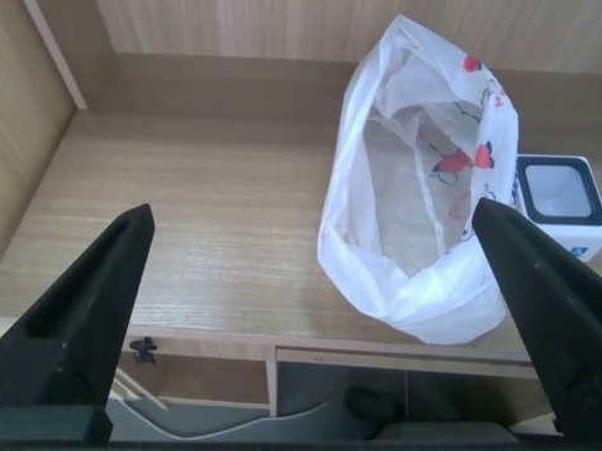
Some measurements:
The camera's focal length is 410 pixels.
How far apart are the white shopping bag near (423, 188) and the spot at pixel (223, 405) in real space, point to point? ~66.4 cm
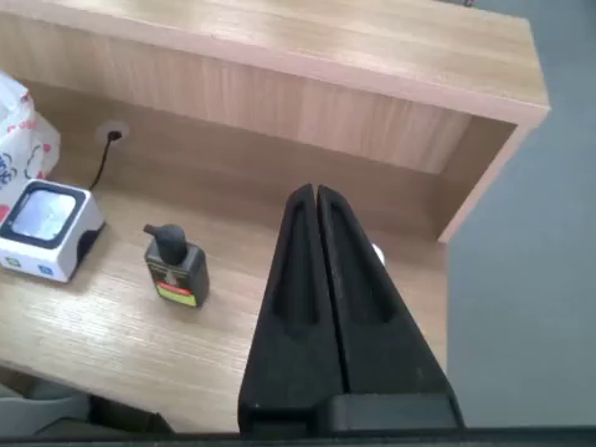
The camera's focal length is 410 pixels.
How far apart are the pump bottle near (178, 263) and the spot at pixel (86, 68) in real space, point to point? ~44.4 cm
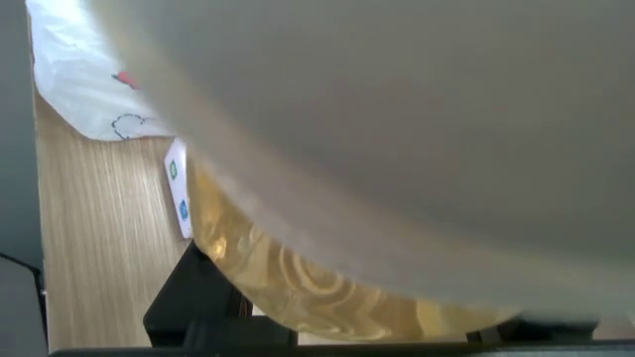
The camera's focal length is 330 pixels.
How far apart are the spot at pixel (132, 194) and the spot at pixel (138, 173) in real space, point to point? ~2.4 cm
